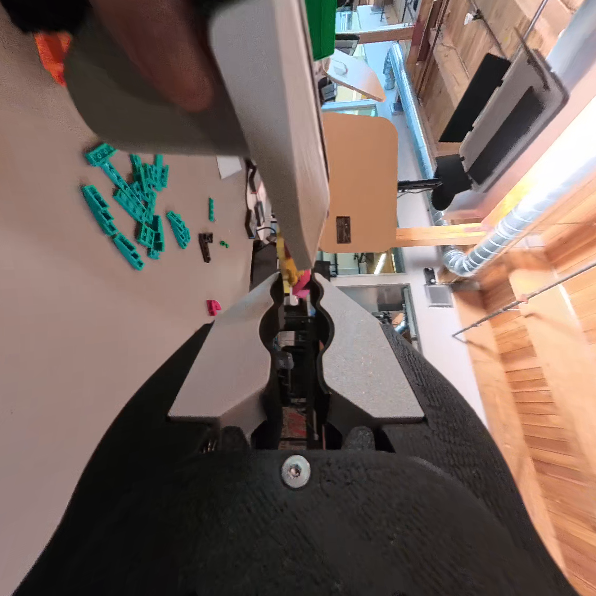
<question>I want the one farther from the camera, the yellow-and-pink lego build near (292, 281) or the surface at (272, 395). Answer in a sentence.</question>
<answer>Between the yellow-and-pink lego build near (292, 281) and the surface at (272, 395), the object deeper in the scene is the yellow-and-pink lego build near (292, 281).</answer>
<question>Please tell me the depth of the surface at (588, 121) as seen from the camera. In metres, please. Round it. Answer in a sentence.</question>
<answer>The distance between the lens and the surface at (588, 121) is 1.9 metres.</answer>
<question>I'm checking: the surface at (454, 320) further than 2 metres from the camera? (yes/no)</question>
<answer>Yes</answer>
<question>Which object lies further away from the lens, the surface at (513, 210) or the surface at (347, 159)? Answer in a sentence.</question>
<answer>Of the two, the surface at (513, 210) and the surface at (347, 159), the farther is the surface at (513, 210).</answer>
